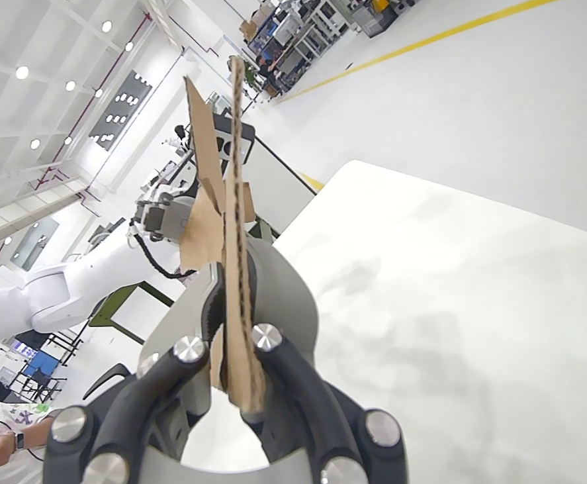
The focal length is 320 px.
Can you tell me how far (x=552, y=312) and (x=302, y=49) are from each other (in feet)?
17.879

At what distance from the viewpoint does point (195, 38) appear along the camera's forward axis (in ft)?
18.744

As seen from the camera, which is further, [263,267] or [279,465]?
[263,267]

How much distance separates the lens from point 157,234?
11.35 inches

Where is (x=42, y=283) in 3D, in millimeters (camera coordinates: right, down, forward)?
(-429, 69, 465)

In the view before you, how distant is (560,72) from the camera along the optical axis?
130.7 cm

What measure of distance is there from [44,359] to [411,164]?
16.591 feet

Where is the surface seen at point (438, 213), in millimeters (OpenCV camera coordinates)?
(160, -32, 382)

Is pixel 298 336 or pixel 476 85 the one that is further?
pixel 476 85

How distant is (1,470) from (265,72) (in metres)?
5.518

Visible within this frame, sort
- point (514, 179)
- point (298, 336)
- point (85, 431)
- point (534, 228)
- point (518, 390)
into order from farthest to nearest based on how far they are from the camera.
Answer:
point (514, 179)
point (534, 228)
point (518, 390)
point (298, 336)
point (85, 431)

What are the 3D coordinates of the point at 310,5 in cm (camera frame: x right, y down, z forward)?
(22.4, -320.4, 436.0)

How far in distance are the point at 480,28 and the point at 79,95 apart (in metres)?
6.449

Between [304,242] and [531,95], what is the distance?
1336 mm

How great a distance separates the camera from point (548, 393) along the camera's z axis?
20.8 cm

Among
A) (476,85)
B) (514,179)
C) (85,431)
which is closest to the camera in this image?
(85,431)

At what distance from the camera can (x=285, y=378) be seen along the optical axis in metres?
0.073

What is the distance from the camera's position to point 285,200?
1.753 meters

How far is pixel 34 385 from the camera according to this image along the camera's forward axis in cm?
363.2

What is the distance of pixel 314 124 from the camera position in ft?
10.514

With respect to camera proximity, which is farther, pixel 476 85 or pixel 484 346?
pixel 476 85

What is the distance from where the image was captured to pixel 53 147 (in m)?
5.431

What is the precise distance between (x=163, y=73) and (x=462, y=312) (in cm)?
685.0
